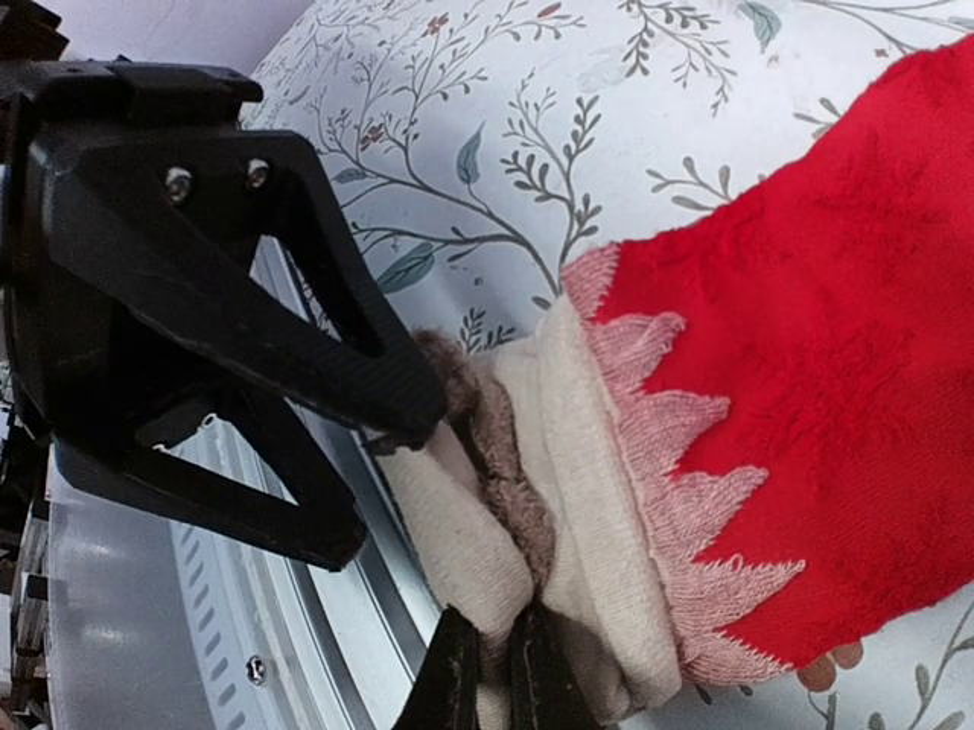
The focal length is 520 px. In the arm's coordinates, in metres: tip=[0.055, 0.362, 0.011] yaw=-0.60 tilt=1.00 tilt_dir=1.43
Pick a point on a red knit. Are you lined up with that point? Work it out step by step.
Red knit: at (824, 289)
Going straight down, the gripper lands at: (520, 623)
Error right in the image ≈ 0.071 m
Error up in the image ≈ 0.051 m
Image right, in the arm's axes = (cos(yaw), sin(yaw)) = (cos(-0.60), sin(-0.60)) = (0.825, -0.565)
Image up, in the arm's axes = (-sin(yaw), cos(yaw)) = (0.565, 0.825)
Move = error right × image right + error up × image up = 0.071 × (0.825, -0.565) + 0.051 × (0.565, 0.825) = (0.087, 0.002) m
Goal = tip + move = (0.055, 0.362) + (0.087, 0.002) = (0.142, 0.364) m
Length of the move = √(0.087² + 0.002²) = 0.087 m
Lined up (within 0.02 m)? 0.087 ≥ 0.02, so no
